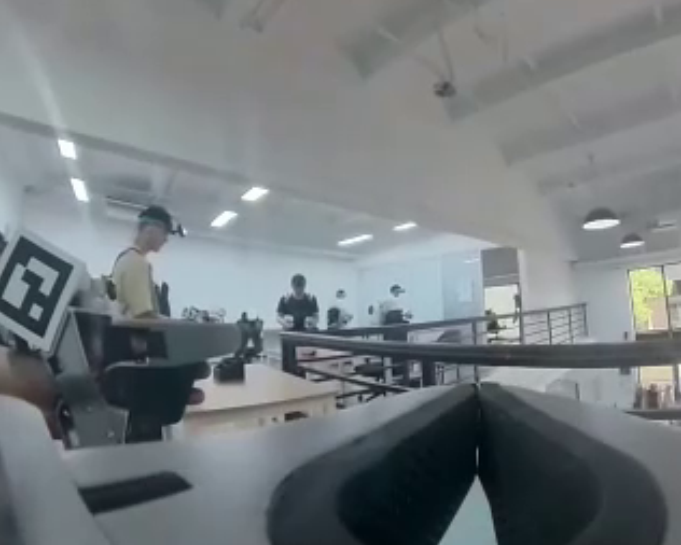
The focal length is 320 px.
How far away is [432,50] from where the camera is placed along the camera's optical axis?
283.8 cm

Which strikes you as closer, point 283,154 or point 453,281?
point 283,154

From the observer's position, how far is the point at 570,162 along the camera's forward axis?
4.296 metres

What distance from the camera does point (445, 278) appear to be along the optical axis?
600.8 cm

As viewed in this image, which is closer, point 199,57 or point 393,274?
point 199,57

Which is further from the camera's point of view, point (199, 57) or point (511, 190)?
point (511, 190)

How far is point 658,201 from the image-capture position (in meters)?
4.006

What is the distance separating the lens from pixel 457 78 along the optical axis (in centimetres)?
324.7

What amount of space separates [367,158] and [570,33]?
2.504 m

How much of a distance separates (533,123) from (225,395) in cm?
469.5

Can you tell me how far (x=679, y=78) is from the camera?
1971 mm

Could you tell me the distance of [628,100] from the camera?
268.2 centimetres

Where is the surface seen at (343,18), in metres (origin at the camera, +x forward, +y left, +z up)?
(2.588, 0.153, 2.289)

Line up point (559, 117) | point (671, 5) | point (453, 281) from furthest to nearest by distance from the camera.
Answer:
point (453, 281), point (559, 117), point (671, 5)

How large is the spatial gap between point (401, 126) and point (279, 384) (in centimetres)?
294.2

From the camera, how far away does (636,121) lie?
2.808 metres

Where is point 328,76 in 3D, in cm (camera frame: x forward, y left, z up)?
(301.6, 23.4, 189.9)

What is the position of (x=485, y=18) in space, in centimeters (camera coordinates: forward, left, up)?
(226.1, -114.3, 236.0)

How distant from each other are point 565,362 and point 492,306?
5.056 metres

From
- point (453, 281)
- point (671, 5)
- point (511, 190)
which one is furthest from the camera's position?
point (453, 281)

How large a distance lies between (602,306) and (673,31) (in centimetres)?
546.7

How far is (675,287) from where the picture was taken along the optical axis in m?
4.149

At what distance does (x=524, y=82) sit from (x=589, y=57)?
0.819 metres
